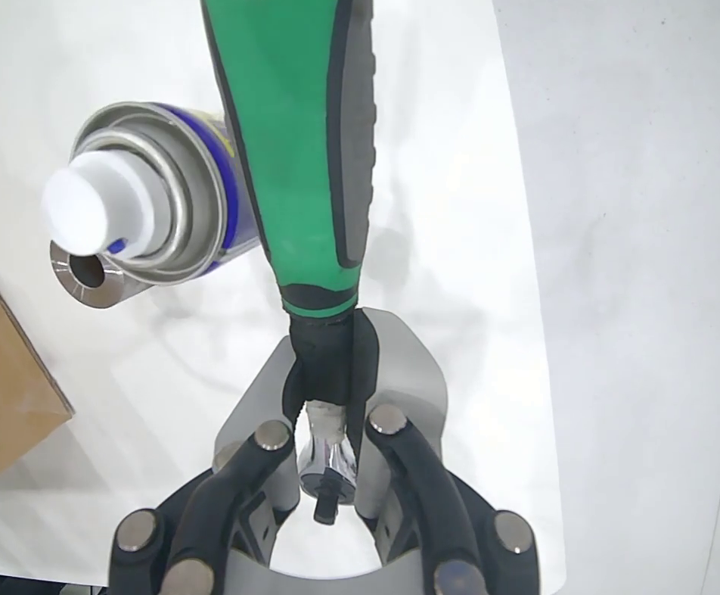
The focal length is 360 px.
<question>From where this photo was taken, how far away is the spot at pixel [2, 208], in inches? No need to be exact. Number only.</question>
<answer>8</answer>
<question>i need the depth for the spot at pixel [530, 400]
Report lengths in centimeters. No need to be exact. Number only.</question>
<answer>20</answer>
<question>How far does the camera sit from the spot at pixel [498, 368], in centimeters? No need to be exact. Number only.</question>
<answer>19</answer>
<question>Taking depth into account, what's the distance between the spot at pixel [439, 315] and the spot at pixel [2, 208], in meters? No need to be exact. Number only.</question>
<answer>0.26</answer>
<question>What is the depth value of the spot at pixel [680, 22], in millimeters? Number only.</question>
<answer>586</answer>
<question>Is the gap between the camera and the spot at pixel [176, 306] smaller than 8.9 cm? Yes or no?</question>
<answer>No.</answer>
